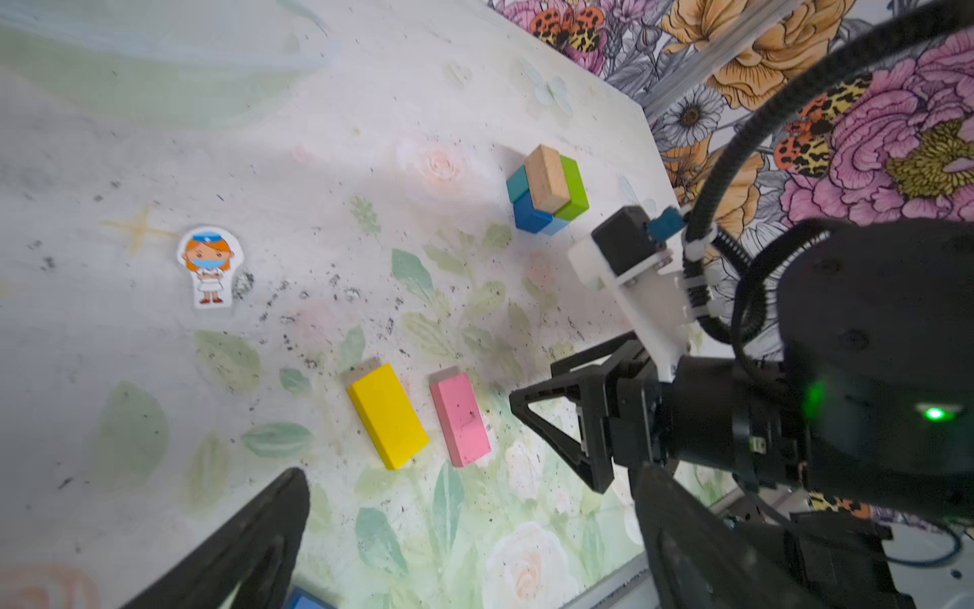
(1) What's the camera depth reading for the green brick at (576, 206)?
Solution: Roughly 37.5 cm
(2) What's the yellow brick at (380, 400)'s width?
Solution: Roughly 3.2 cm
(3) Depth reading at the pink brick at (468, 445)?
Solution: Roughly 25.7 cm
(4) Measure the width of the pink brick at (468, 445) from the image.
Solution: Roughly 3.1 cm
